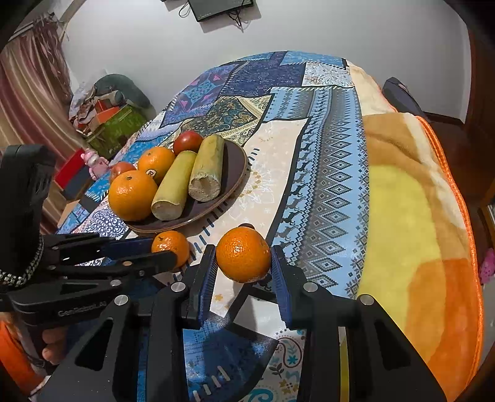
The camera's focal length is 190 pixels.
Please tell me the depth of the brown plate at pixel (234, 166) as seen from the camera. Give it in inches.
9.4 in
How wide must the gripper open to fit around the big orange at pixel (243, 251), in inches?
1.2 in
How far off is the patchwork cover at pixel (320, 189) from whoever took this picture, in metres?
0.175 m
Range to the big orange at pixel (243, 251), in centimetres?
10.1 cm
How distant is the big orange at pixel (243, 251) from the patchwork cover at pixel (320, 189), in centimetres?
11.4 cm
